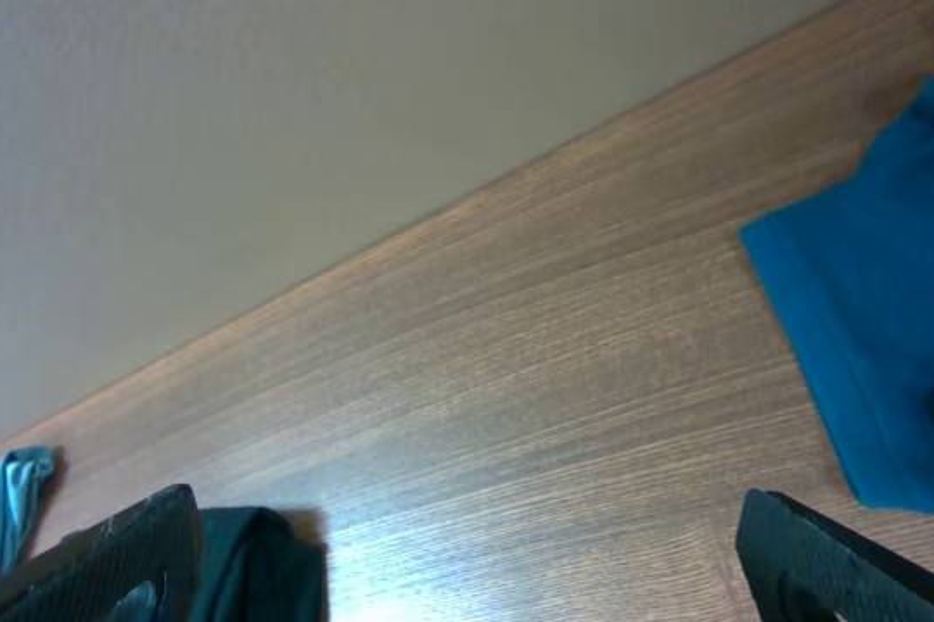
gap fingertips the blue cloth at column 896, row 261: 29.1 cm
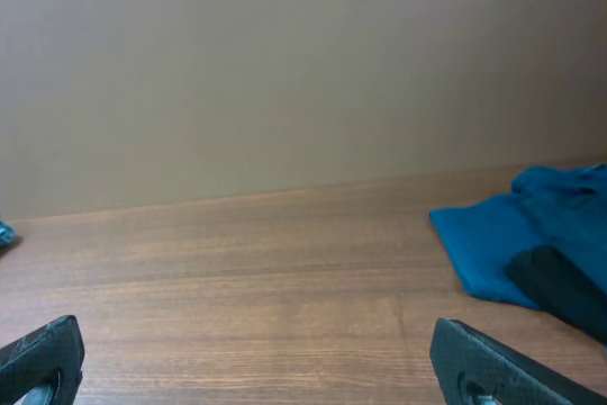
gap fingertips the black cloth at column 542, row 271: 35.4 cm
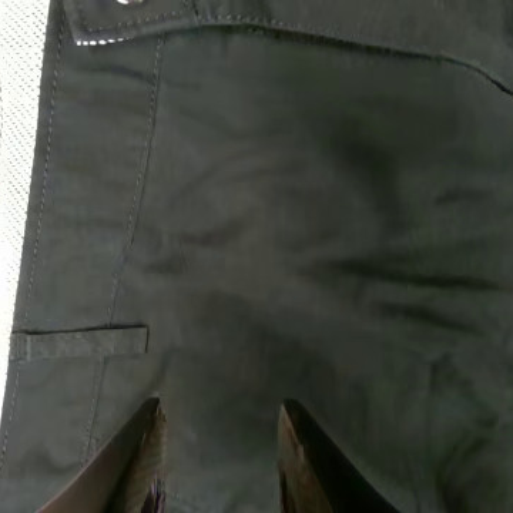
gap fingertips the black cloth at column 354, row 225: 12.6 cm
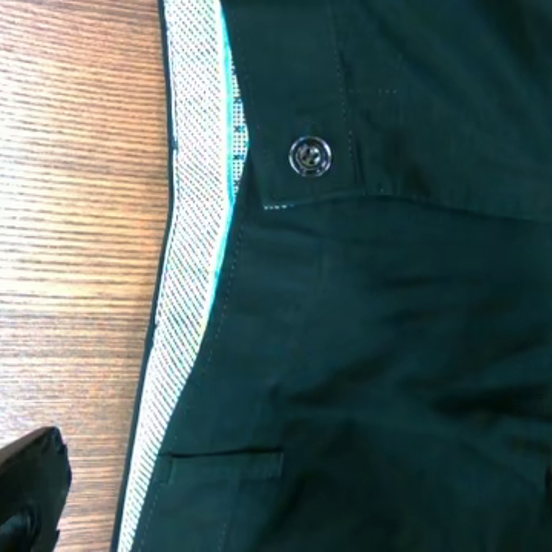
gap fingertips the black cloth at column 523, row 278: 17.0 cm
